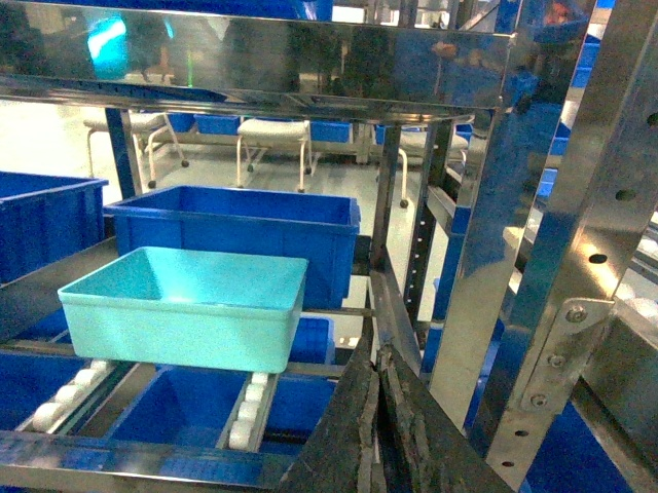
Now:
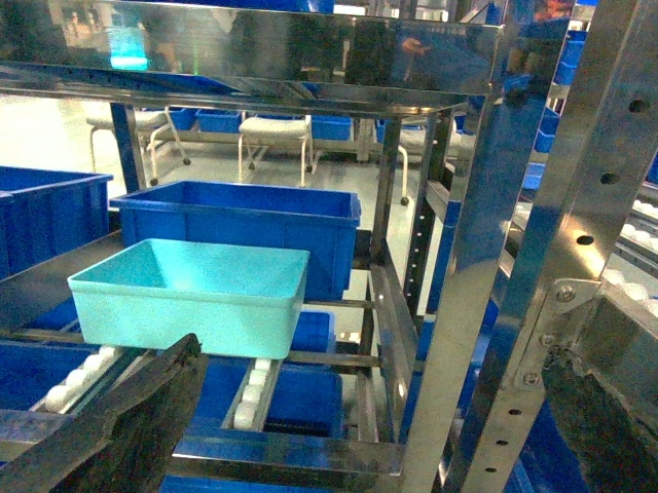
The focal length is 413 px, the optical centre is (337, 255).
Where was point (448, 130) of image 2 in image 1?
[449, 135]
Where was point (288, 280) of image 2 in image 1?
[286, 290]
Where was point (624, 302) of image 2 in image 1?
[637, 322]
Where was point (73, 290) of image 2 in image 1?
[63, 302]
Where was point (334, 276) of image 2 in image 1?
[333, 284]
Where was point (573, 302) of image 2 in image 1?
[584, 322]
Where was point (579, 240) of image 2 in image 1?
[591, 259]
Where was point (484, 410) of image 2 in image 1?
[490, 428]
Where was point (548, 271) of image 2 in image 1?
[559, 288]
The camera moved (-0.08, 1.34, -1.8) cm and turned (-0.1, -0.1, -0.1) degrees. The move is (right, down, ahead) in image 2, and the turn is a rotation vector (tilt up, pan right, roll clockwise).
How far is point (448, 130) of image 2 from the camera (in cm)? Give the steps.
Same point in image 1: (449, 135)
Lens distortion: small
With the camera's turn undone = (449, 135) rotated by (0.1, 0.1, 0.1) degrees = (450, 134)
Shift in y = 134 − 130 = 4 px, too small to triangulate
Estimated depth ≈ 92.0 cm
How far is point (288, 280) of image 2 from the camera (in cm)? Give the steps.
Same point in image 1: (286, 290)
Lens distortion: small
With the camera's turn undone = (286, 290) rotated by (0.1, 0.1, 0.1) degrees = (287, 289)
Shift in y = 289 − 280 = 9 px, too small to triangulate
Estimated depth ≈ 80.4 cm
